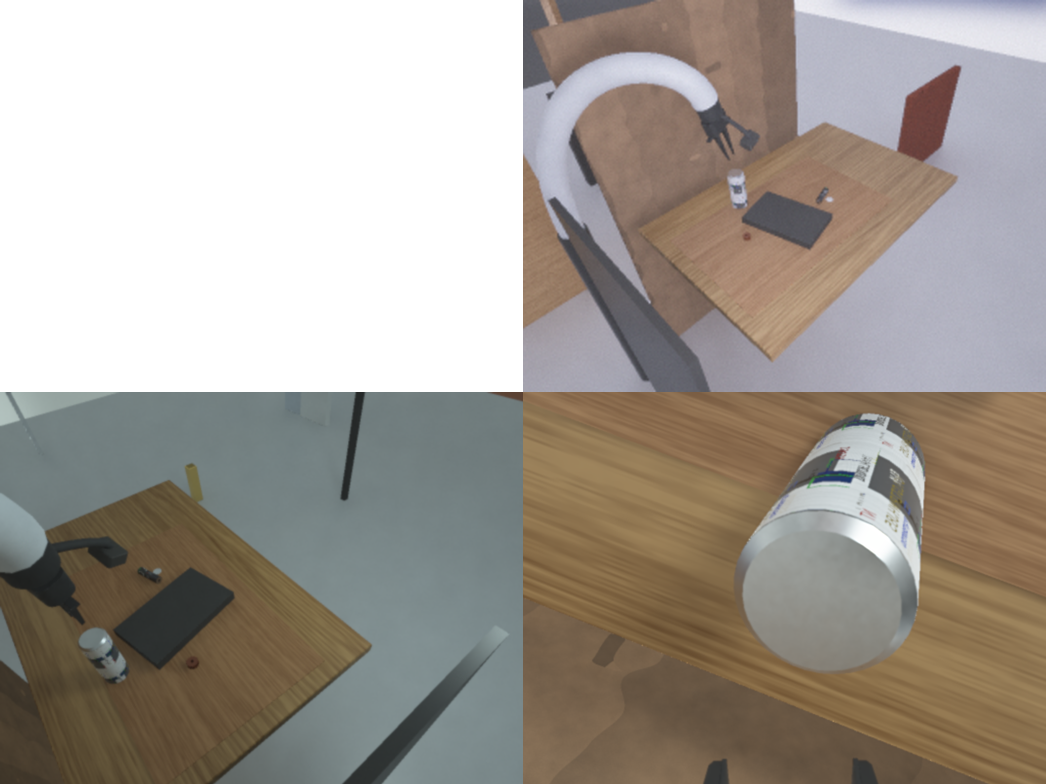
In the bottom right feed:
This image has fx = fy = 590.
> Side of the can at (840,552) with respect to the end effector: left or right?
right
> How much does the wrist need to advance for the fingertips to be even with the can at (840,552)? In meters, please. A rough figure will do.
0.06 meters
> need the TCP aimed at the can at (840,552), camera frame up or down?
up
